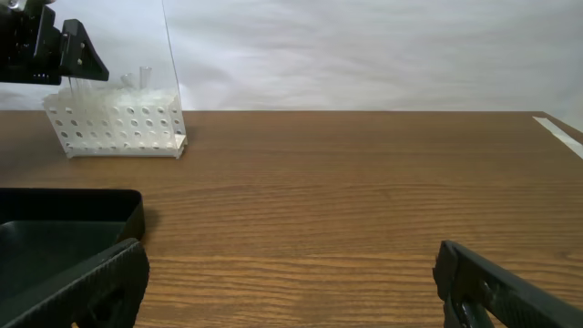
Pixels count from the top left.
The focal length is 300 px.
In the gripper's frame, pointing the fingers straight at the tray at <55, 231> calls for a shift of 10.5 inches left and 5.8 inches down.
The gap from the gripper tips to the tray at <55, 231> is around 13.9 inches.
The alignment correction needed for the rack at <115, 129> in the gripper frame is 10.4 inches left and 3.4 inches down.
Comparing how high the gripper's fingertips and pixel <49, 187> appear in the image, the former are lower.
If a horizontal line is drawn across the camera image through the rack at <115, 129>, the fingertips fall below it.
